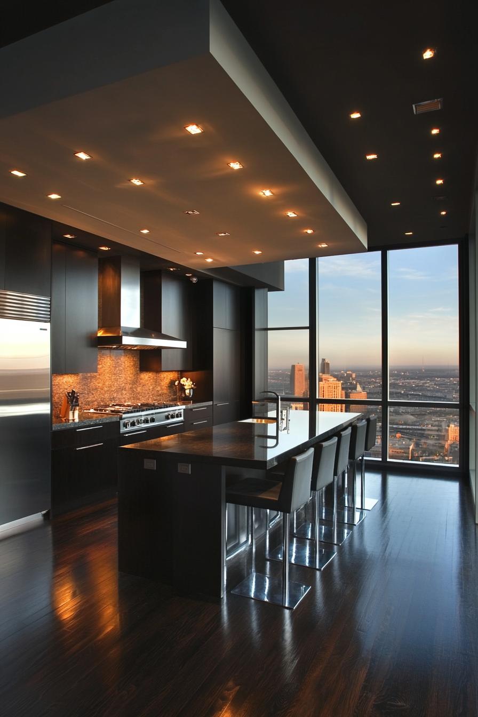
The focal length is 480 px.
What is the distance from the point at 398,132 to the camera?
3.58 metres

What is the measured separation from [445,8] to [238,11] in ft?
3.26

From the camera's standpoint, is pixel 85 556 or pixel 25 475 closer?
pixel 85 556

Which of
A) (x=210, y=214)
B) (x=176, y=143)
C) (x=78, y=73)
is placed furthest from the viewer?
(x=210, y=214)

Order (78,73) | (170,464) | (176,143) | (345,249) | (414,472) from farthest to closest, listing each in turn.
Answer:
(414,472)
(345,249)
(170,464)
(176,143)
(78,73)

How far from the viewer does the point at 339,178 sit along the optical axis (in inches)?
175

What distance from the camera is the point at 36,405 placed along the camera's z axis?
14.6 ft

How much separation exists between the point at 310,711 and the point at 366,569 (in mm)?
1588

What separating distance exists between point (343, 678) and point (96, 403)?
4.65 m

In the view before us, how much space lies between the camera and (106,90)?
7.41ft

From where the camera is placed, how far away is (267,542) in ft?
12.4

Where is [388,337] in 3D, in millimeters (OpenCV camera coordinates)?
(2225, -313, 7207)

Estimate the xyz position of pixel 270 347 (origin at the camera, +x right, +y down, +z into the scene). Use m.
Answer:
(0.54, -0.19, 8.37)

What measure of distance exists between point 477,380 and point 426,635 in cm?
272

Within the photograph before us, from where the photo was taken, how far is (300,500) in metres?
3.14

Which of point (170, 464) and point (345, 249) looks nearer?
point (170, 464)

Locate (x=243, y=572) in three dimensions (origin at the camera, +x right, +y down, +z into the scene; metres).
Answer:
(0.03, 1.52, 3.43)

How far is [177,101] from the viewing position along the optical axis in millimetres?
2346

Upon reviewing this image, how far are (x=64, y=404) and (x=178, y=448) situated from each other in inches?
98.2

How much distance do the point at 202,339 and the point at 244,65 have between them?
5.36 metres

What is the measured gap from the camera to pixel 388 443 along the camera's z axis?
7.17 metres

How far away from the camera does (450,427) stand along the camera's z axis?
683cm

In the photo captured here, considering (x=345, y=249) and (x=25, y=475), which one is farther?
(x=345, y=249)
